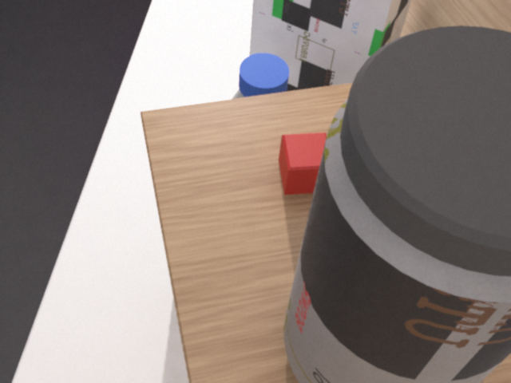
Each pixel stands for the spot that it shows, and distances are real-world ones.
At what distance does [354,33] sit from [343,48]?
0.02 meters

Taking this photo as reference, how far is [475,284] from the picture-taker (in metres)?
0.15

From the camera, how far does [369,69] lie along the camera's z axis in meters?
0.16

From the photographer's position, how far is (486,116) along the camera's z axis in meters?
0.16

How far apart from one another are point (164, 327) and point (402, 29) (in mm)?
278

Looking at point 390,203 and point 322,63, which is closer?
point 390,203

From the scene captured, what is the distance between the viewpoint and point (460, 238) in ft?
0.45

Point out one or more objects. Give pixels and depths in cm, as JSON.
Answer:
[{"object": "cube", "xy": [300, 161], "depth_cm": 29.9}]

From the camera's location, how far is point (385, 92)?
159 mm

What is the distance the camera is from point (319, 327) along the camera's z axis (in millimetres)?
207

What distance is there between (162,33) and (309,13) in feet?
0.78

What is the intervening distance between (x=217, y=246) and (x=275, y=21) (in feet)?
0.67

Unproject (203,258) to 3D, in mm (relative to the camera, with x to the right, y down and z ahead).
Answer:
(-24, 31, 290)

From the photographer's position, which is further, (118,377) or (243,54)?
(243,54)

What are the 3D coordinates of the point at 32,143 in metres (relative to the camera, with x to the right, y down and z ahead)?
(-0.594, -0.129, 1.683)

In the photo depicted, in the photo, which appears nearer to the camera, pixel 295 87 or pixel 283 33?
pixel 283 33

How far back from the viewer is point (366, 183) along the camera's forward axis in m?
0.15

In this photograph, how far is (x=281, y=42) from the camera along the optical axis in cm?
44.8
